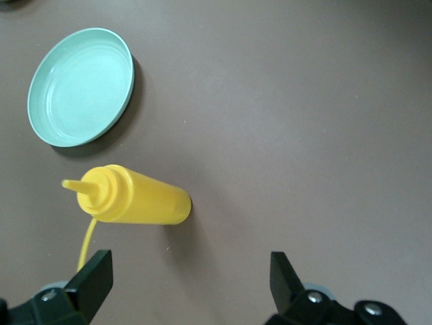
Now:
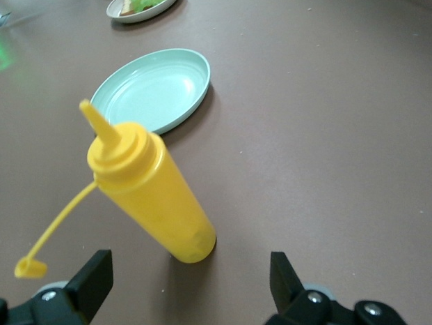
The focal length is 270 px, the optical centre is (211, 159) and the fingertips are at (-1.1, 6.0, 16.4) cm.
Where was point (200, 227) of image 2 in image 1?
[177, 200]
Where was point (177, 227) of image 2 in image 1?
[161, 213]
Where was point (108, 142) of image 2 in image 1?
[90, 192]
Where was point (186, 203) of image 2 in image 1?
[160, 196]
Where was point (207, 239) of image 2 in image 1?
[185, 204]
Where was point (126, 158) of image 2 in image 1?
[109, 198]
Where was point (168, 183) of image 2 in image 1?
[144, 195]
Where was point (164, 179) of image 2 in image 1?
[140, 195]
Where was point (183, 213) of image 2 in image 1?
[161, 203]
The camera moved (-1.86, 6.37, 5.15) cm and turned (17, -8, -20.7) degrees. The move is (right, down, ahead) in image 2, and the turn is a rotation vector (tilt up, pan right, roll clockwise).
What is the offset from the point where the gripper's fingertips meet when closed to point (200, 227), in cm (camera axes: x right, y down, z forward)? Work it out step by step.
Same point in image 1: (177, 200)
Lens distortion: small
Corrected for the turn = (177, 200) rotated by (-17, 8, 20.7) degrees = (185, 276)
Parallax in y = 276 − 227 = 49 px
Pixels from centre = 276 − 159 = 117 px
Depth = (focal length × move down − pixels from centre × move ahead) / parallax = (270 × 6.37 − 117 × 5.15) / 49 = (1719.9 − 602.55) / 49 = 1117.35 / 49 = 22.8 cm
Right of the camera = (x − centre x) × depth / focal length = (200 − 211) × 22.8 / 270 = -0.9 cm
Down from the camera = (y − centre y) × depth / focal length = (227 − 159) × 22.8 / 270 = 5.7 cm
Offset = (right, down, depth) − fingertips = (-0.9, 5.7, 22.8) − (-1.1, 6.0, 16.4) = (0.2, -0.3, 6.4) cm
Between the fingers? no
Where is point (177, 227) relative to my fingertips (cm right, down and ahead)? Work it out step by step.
Same point in image 1: (161, 213)
Lens distortion: small
Corrected for the turn = (161, 213) rotated by (-17, 8, 20.7) degrees = (164, 283)
Parallax in y = 283 − 227 = 56 px
Pixels from centre = 283 − 159 = 124 px
Depth = (focal length × move down − pixels from centre × move ahead) / parallax = (270 × 6.37 − 124 × 5.15) / 56 = (1719.9 − 638.6) / 56 = 1081.3 / 56 = 19.3 cm
Right of the camera = (x − centre x) × depth / focal length = (177 − 211) × 19.3 / 270 = -2.4 cm
Down from the camera = (y − centre y) × depth / focal length = (227 − 159) × 19.3 / 270 = 4.9 cm
Offset = (right, down, depth) − fingertips = (-2.4, 4.9, 19.3) − (-1.1, 6.0, 16.4) = (-1.3, -1.1, 2.9) cm
Between the fingers? no
